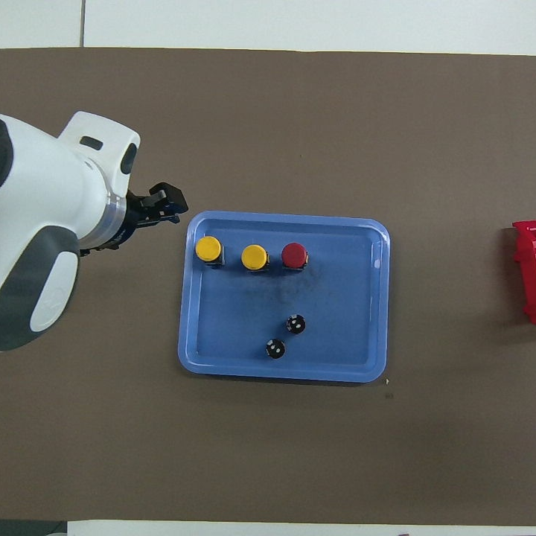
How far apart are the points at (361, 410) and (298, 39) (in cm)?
65.0
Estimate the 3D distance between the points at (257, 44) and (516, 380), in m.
0.73
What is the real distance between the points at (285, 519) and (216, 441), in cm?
16.5
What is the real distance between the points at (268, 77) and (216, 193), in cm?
22.5
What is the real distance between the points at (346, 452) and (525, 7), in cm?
83.5
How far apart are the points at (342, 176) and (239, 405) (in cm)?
42.3
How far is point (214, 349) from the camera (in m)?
0.84
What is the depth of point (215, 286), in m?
0.85
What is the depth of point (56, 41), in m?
0.91
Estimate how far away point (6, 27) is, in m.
0.92
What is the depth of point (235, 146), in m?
0.88
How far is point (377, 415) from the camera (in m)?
0.83
